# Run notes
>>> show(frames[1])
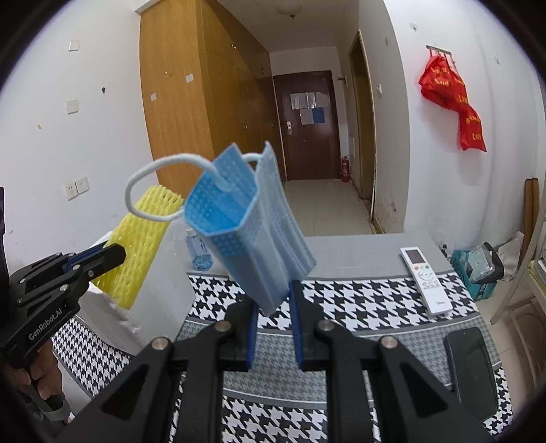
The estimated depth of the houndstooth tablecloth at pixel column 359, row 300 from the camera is 324 mm.
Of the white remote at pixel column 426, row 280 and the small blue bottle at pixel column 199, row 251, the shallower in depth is the white remote.
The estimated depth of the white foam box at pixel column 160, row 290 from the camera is 271 mm.
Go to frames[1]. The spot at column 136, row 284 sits 145 mm from the camera.
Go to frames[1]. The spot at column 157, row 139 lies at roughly 1357 mm from the camera.
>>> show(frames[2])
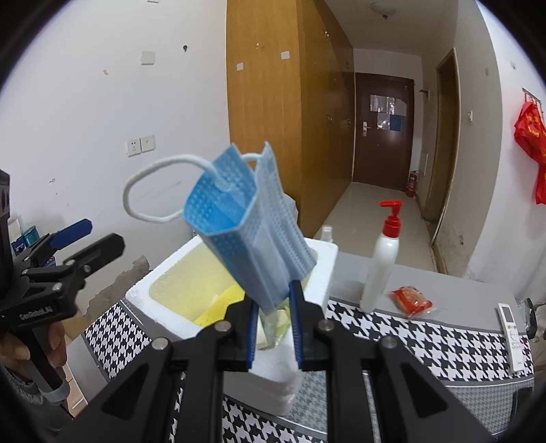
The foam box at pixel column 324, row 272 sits 198 mm from the camera.
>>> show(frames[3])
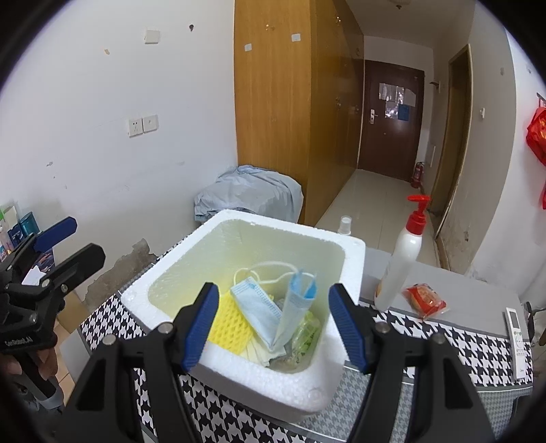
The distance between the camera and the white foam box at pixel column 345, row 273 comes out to 170 mm.
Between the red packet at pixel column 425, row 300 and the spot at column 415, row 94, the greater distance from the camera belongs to the spot at column 415, row 94.
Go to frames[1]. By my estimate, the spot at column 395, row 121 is 1090 mm from the camera.
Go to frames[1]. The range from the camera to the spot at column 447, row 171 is 931 mm.
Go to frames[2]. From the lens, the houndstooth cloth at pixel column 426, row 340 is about 250 mm away.
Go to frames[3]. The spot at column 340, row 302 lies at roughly 94 mm from the camera.
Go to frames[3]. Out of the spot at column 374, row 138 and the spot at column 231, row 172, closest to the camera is the spot at column 231, row 172.
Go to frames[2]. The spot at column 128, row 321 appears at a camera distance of 311 mm.
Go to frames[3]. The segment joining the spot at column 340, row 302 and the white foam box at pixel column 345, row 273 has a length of 81 mm.
